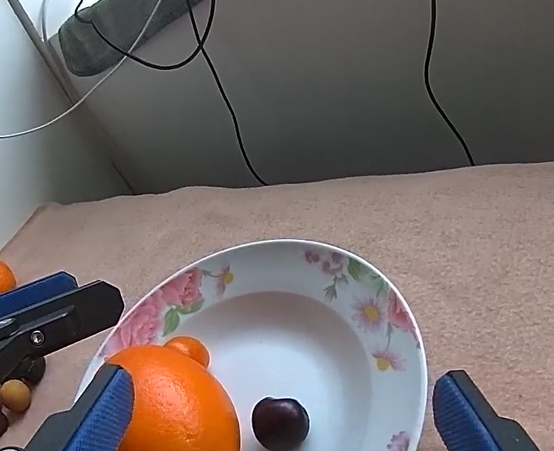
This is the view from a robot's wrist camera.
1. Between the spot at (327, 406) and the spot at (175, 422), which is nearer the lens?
spot at (175, 422)
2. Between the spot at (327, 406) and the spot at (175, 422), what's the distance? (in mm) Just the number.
70
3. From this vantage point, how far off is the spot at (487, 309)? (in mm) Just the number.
183
